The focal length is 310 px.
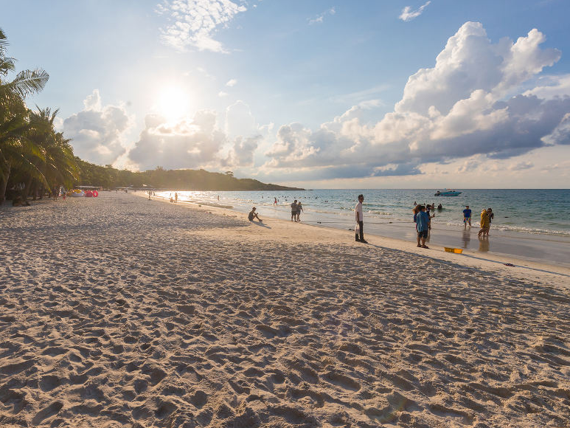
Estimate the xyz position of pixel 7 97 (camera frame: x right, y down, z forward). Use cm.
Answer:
(-1371, -576, 1408)

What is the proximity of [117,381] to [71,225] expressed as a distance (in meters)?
13.8

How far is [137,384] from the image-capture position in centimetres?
290

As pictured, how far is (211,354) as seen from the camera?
3580mm

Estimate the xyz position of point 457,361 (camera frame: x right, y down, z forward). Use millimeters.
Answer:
(1965, 1709, 3859)

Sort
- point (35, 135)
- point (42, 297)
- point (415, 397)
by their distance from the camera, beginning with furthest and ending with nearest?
1. point (35, 135)
2. point (42, 297)
3. point (415, 397)

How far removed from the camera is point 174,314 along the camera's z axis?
14.9 ft

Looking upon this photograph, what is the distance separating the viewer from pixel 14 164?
18794mm

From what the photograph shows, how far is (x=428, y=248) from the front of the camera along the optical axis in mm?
12404

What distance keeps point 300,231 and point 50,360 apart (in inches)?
549

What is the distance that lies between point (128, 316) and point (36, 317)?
1220 mm

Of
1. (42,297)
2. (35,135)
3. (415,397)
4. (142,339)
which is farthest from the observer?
(35,135)

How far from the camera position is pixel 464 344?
4312mm

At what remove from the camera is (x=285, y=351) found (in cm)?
378

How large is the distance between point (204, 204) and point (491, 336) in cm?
4000

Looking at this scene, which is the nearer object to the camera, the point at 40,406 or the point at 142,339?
the point at 40,406

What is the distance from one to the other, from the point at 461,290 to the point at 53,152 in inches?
1417

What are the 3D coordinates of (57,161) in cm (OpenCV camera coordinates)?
(-2410, -546, 3070)

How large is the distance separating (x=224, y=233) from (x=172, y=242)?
352 cm

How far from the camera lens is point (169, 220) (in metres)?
18.2

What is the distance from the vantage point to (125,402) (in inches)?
104

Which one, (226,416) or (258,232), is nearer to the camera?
(226,416)

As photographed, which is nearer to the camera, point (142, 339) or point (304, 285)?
point (142, 339)
